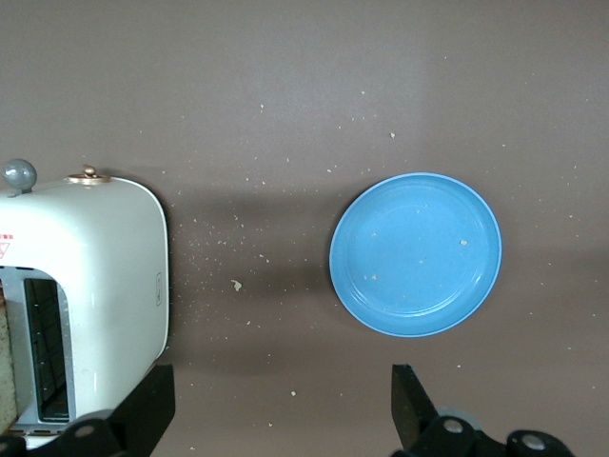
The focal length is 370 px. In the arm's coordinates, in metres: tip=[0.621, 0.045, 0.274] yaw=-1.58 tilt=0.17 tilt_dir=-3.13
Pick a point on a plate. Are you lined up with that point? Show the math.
Plate: at (415, 248)
Spot straight below the gripper: (297, 225)
Gap right in the image: about 0.139 m
Gap up in the image: about -0.031 m
Image right, in the arm's axes = (cos(yaw), sin(yaw)) = (cos(-1.58), sin(-1.58)) = (-0.009, -1.000)
Image up, in the arm's axes = (-sin(yaw), cos(yaw)) = (1.000, -0.009)
Move = gap right * image right + gap up * image up = 0.139 * (-0.009, -1.000) + (-0.031) * (1.000, -0.009) = (-0.032, -0.139) m
Goal = tip + move = (0.621, 0.045) + (-0.032, -0.139) = (0.589, -0.094) m
Length of the move = sqrt((-0.032)^2 + (-0.139)^2) = 0.143 m
Lined up (within 0.02 m)? 0.143 >= 0.02, so no
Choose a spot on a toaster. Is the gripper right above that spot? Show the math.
Toaster: at (86, 278)
Spot straight below the gripper: (297, 225)
Gap right in the image: about -0.160 m
Gap up in the image: about 0.000 m
Image right, in the arm's axes = (cos(yaw), sin(yaw)) = (cos(-1.58), sin(-1.58)) = (-0.009, -1.000)
Image up, in the arm's axes = (-sin(yaw), cos(yaw)) = (1.000, -0.009)
Move = gap right * image right + gap up * image up = -0.160 * (-0.009, -1.000) + 0.000 * (1.000, -0.009) = (0.001, 0.160) m
Goal = tip + move = (0.621, 0.045) + (0.001, 0.160) = (0.622, 0.205) m
Length of the move = sqrt(0.001^2 + 0.160^2) = 0.160 m
Lined up (within 0.02 m)? 0.160 >= 0.02, so no
